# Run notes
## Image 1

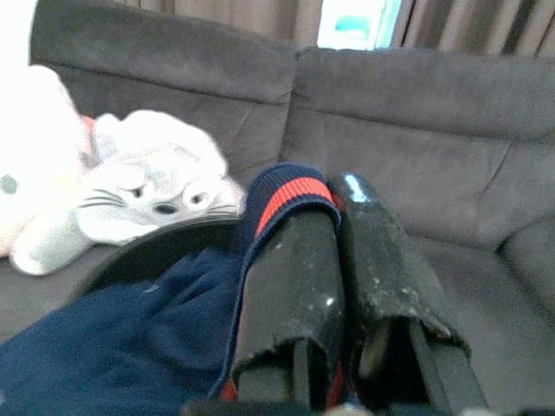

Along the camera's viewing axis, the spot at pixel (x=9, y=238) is 0.650 m out.
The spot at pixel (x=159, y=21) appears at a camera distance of 0.986 m.
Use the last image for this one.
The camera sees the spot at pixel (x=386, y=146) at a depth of 0.947 m.
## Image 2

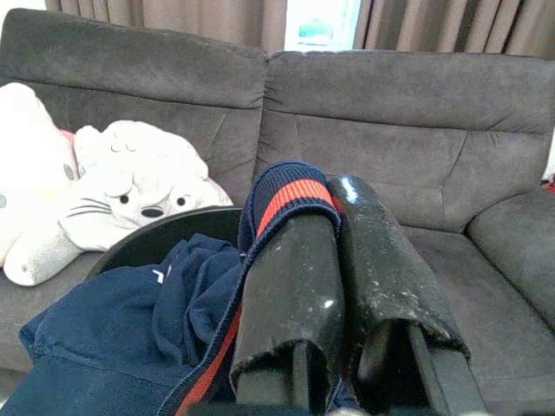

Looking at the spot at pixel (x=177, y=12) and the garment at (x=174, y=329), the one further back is the spot at pixel (x=177, y=12).
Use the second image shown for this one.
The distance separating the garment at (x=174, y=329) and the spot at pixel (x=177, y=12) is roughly 1.192 m.
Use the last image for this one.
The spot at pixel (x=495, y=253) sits 0.895 m from the camera.
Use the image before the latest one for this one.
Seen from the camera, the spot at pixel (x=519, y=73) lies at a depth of 0.898 m.
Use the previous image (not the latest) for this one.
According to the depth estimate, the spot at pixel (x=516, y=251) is 0.896 m from the camera.
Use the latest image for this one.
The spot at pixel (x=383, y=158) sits 1.004 m from the camera.
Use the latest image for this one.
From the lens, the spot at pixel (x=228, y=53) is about 1.035 m away.
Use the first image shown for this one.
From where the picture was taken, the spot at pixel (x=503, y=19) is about 0.942 m away.
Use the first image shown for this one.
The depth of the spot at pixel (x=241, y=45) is 0.976 m.
